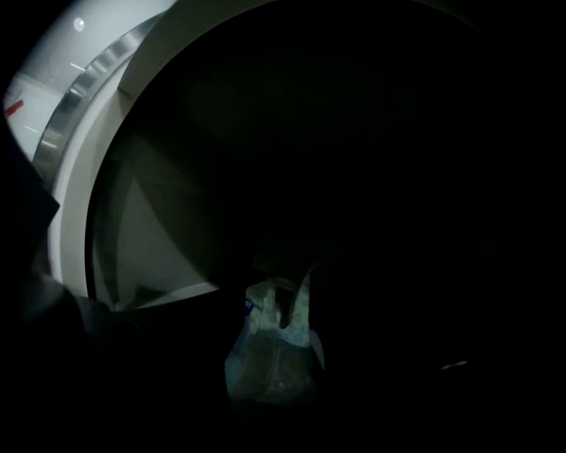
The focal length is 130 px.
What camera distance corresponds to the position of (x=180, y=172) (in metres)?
0.15

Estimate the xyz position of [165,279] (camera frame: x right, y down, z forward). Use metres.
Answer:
(-0.167, 0.079, 0.149)

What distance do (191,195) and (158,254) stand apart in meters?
0.09

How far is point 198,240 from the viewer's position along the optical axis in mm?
202

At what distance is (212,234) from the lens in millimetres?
231

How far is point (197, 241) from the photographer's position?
0.657 feet

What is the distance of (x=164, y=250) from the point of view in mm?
146

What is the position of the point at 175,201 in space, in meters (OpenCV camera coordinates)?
(-0.142, -0.031, 0.150)

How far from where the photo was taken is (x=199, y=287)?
19.9cm

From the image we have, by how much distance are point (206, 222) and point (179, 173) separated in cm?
9.2

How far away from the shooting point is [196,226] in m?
0.19

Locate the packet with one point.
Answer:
(270,349)

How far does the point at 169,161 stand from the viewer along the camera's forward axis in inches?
4.95
